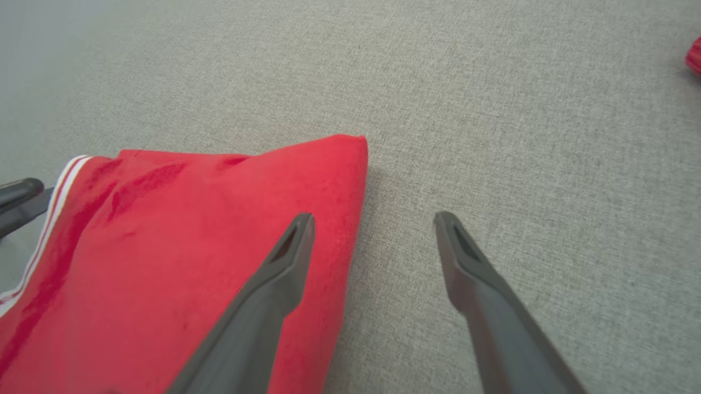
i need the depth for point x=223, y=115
9.2 in
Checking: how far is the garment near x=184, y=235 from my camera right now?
6.2 in
